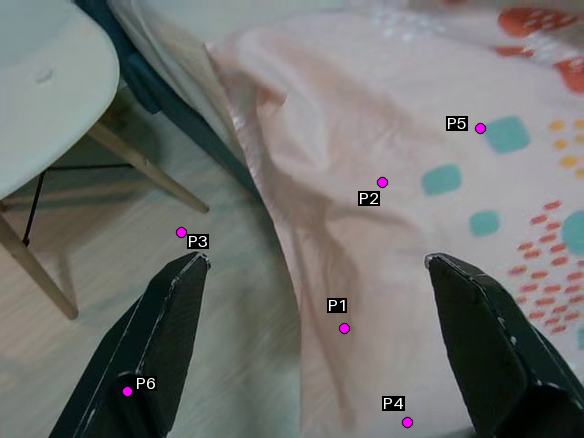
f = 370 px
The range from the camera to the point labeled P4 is 25.9 centimeters.
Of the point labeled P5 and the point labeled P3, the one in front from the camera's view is the point labeled P5.
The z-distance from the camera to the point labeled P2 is 28.4 centimeters.
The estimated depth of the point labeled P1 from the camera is 28.0 centimeters.
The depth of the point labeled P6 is 6.7 centimeters.
